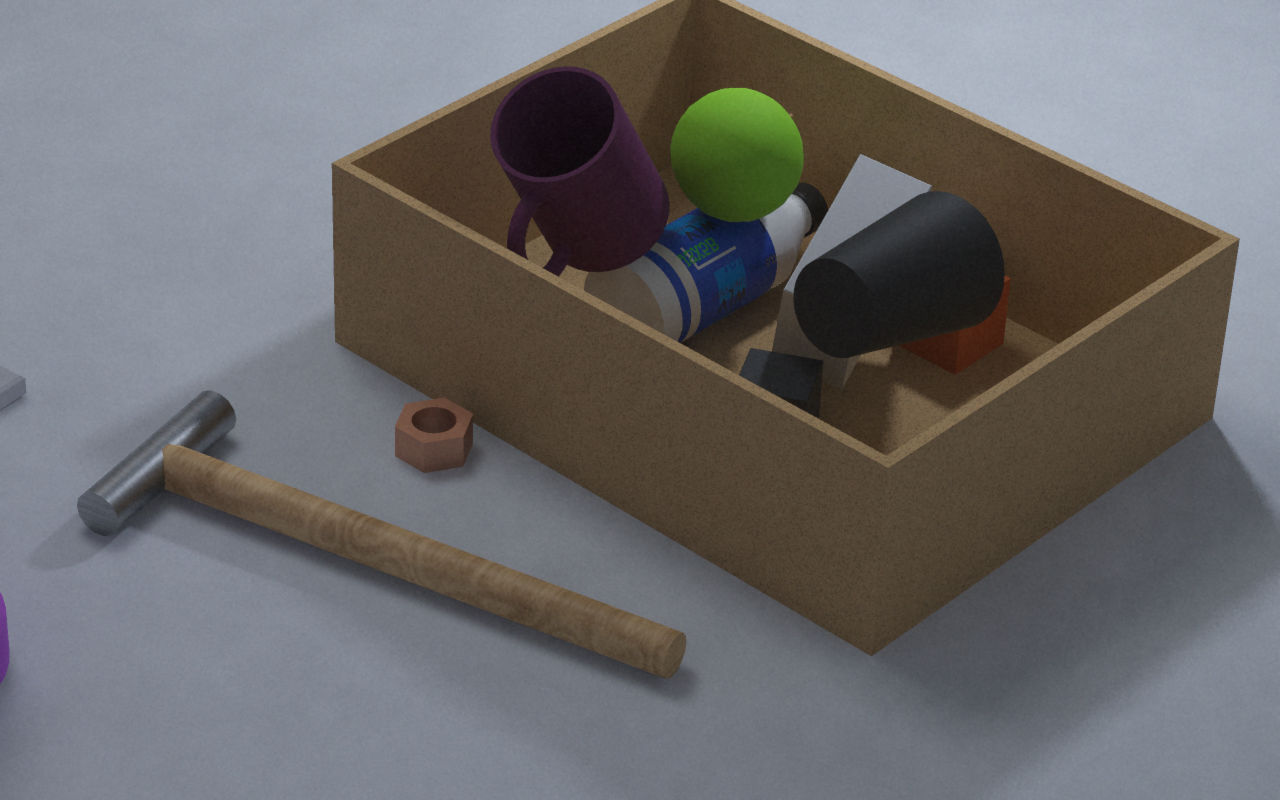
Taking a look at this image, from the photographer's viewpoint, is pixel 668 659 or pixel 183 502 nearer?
pixel 668 659

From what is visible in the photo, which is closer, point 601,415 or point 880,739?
point 880,739

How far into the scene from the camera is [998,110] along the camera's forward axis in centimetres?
232.5

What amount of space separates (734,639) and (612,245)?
263 millimetres

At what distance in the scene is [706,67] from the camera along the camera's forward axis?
7.271 ft

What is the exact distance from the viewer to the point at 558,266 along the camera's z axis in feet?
6.64

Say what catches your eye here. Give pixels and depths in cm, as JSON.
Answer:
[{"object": "nut", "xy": [434, 435], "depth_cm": 198.2}, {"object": "bottle", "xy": [710, 266], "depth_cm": 206.5}]

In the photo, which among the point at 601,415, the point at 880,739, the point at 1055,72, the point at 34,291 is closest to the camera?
the point at 880,739

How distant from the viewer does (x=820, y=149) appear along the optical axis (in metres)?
2.18

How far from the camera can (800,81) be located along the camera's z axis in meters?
2.16

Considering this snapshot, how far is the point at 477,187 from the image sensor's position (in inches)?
83.27

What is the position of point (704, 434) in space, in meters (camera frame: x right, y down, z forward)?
(0.033, 0.018, 1.891)

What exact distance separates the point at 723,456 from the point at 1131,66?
614 mm

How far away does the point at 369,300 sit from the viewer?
2048 millimetres

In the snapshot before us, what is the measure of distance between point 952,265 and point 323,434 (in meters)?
0.36

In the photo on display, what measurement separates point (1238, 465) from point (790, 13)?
548mm

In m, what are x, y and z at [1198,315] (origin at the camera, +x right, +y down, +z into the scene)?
(0.304, -0.046, 1.987)

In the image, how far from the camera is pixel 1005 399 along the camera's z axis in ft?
6.11
